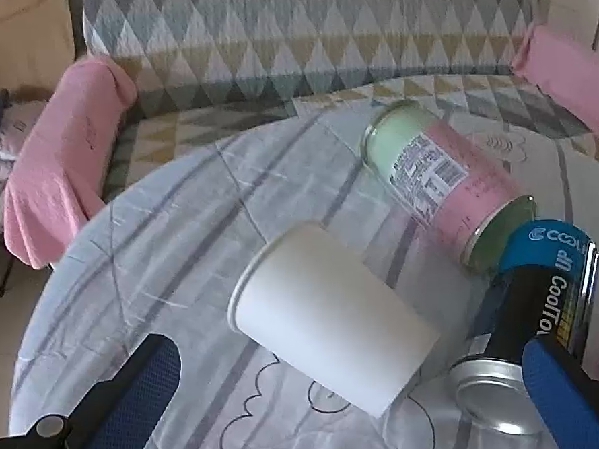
| the white cup located at [330, 313] real width (cm) | 5.8 |
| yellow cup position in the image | Yellow cup not visible. |
